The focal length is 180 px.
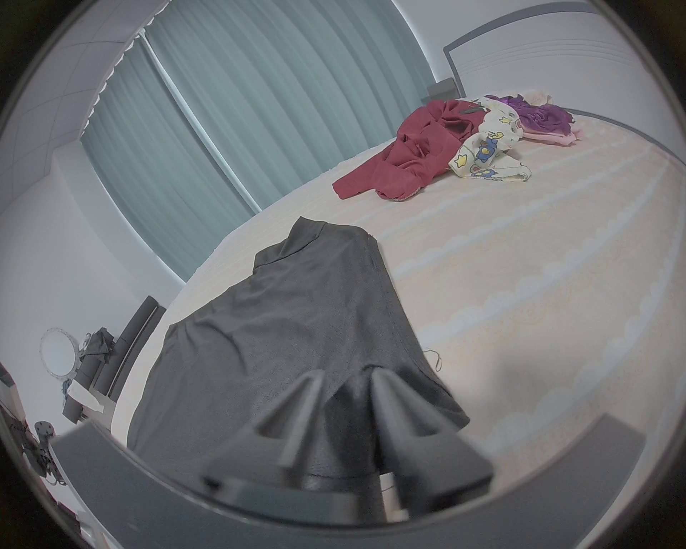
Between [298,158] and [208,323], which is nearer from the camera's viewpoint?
[208,323]

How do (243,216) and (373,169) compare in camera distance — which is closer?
(373,169)

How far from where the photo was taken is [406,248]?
0.659 ft

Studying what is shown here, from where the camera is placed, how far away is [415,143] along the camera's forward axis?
33.3cm

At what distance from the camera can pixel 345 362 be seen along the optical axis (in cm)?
13.2

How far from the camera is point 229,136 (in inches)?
44.19

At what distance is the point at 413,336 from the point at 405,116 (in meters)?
1.698

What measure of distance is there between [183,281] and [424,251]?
9.444 feet

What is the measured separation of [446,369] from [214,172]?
6.343ft

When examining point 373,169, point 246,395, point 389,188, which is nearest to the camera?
point 246,395

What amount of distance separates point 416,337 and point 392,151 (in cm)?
34.7

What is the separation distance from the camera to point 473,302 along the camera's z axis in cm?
12.1

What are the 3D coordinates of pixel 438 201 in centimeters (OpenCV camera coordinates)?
(13.5, -10.2, 23.3)

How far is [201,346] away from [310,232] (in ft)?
0.910

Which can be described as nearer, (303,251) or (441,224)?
(441,224)

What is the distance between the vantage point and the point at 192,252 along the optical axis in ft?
5.898

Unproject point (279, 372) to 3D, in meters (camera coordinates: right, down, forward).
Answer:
(-0.057, 0.089, 0.153)

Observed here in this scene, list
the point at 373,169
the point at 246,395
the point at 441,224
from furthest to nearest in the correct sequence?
the point at 373,169, the point at 441,224, the point at 246,395

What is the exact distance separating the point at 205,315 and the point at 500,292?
46.8 centimetres

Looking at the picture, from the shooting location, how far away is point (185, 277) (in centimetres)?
203.1

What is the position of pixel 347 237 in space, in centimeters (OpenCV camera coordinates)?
(0.7, -5.1, 25.2)

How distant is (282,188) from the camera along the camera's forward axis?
1448 millimetres

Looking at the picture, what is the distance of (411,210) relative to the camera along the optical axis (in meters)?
0.252
